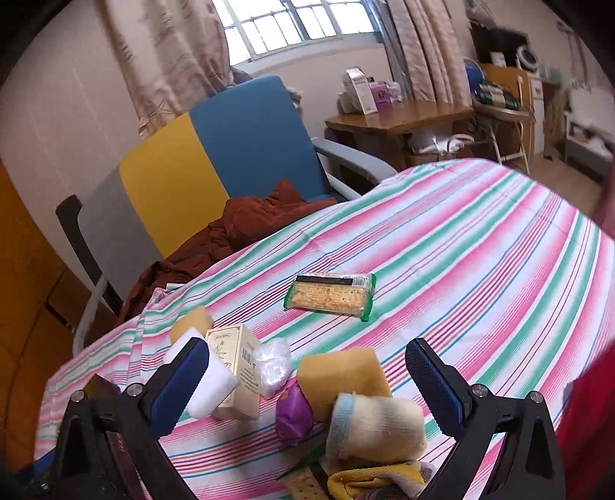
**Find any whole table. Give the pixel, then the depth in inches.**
[481, 246], 10.1 inches

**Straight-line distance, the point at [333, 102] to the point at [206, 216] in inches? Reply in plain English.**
The point at [206, 216] lies at a distance from the point at [333, 102] of about 34.0 inches.

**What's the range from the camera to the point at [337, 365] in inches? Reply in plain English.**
The z-distance from the camera to the point at [337, 365] is 6.8 inches.

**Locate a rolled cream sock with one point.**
[375, 429]

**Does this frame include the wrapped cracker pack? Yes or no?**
Yes

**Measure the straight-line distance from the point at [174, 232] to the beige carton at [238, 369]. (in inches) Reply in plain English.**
In the real scene, the point at [174, 232] and the beige carton at [238, 369] are separated by 32.2 inches, point to point.

